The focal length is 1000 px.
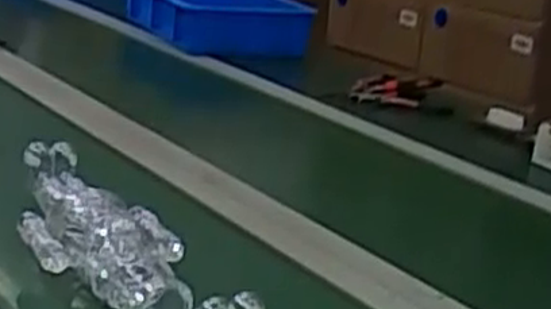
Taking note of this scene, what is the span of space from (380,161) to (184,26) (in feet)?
1.91

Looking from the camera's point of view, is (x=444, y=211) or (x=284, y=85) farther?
(x=284, y=85)

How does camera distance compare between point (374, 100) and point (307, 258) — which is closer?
point (307, 258)

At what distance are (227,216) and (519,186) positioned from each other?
0.41 meters

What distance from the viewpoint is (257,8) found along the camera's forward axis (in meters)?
1.83

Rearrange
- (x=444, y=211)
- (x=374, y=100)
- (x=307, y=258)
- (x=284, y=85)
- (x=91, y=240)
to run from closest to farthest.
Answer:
1. (x=91, y=240)
2. (x=307, y=258)
3. (x=444, y=211)
4. (x=374, y=100)
5. (x=284, y=85)

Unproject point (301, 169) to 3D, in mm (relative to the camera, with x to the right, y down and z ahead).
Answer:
(37, 22, 1434)

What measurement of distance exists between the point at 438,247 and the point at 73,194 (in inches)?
24.45

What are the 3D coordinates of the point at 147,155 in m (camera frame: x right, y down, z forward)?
(-0.163, 0.002, 1.272)

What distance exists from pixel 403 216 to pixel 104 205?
607 millimetres

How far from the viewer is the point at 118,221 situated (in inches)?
33.25

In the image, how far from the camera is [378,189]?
1.39m

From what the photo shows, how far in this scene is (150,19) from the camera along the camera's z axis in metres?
2.00

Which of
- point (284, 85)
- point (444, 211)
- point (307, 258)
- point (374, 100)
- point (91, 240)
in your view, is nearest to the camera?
point (91, 240)

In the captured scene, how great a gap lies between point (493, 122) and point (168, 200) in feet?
1.99

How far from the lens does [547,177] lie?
128.4cm

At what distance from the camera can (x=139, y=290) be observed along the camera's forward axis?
776 millimetres

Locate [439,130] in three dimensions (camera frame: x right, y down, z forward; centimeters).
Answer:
(25.3, -3.7, 156.4)

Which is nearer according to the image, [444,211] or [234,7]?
[444,211]

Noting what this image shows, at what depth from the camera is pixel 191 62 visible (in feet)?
6.14

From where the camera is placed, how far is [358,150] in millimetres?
1391

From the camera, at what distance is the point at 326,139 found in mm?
1400

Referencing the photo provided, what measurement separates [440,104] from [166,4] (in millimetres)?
564
